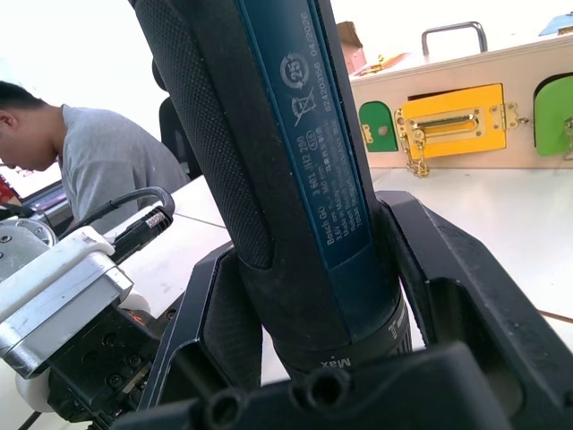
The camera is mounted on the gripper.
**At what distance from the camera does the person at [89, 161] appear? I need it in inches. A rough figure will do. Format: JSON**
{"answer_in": 33}

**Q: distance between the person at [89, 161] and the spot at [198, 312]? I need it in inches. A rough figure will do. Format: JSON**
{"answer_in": 35}

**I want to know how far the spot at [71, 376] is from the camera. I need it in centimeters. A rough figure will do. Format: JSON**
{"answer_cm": 14}

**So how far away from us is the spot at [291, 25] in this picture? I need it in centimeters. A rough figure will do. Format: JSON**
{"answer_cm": 6}

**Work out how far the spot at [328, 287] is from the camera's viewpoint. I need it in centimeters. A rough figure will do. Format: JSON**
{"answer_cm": 7}

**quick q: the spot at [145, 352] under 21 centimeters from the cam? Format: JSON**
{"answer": true}

